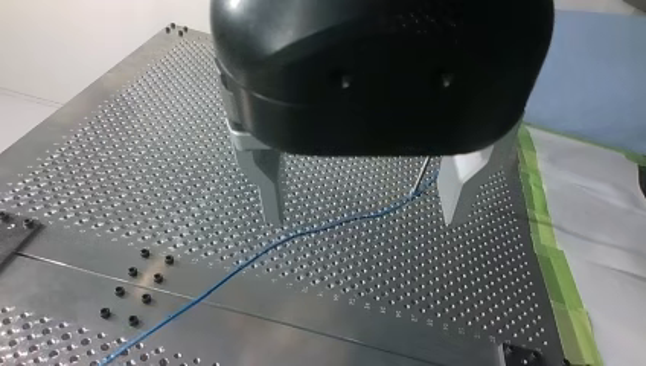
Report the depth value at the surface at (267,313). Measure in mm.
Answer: 531mm
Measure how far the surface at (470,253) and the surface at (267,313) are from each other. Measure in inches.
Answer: 12.7in
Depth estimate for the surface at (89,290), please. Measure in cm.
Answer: 50.6cm
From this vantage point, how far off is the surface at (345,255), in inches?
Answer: 24.8in
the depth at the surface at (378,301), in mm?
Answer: 581mm
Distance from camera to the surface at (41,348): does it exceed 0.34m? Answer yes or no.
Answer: Yes
